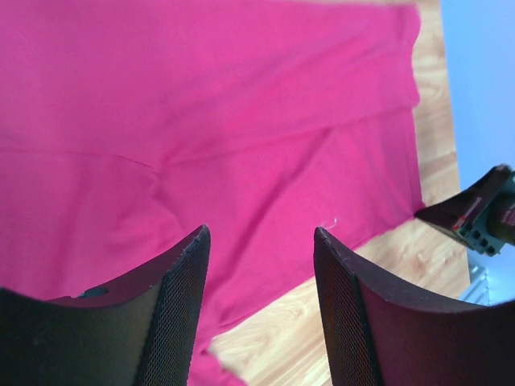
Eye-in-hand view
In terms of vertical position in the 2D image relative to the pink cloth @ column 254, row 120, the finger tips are further down.
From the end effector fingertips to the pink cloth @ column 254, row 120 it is 6.7in.
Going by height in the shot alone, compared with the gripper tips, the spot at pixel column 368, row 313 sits lower.
